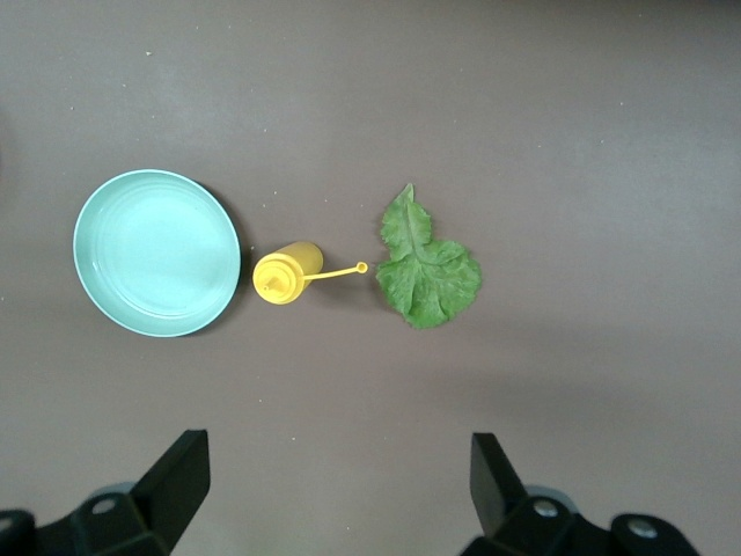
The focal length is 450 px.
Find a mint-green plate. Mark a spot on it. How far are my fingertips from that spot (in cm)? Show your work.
Where the fingertips would meet: at (343, 443), depth ≈ 16.4 cm
Mint-green plate: at (156, 254), depth ≈ 54.2 cm
Forward = object depth − fingertip depth = 54.2 − 16.4 = 37.8 cm
Right of the fingertips ≈ -25.2 cm
Down from the fingertips ≈ -9.1 cm
Total distance = √(forward² + right² + down²) = √(37.8² + (-25.2)² + (-9.1)²) = 46.3 cm
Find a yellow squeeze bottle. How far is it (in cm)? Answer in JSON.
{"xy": [286, 273], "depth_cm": 39.5}
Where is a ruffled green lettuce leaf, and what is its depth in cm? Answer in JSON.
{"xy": [423, 269], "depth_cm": 53.2}
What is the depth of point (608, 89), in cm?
50.3
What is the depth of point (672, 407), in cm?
56.7
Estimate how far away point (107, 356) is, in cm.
57.4
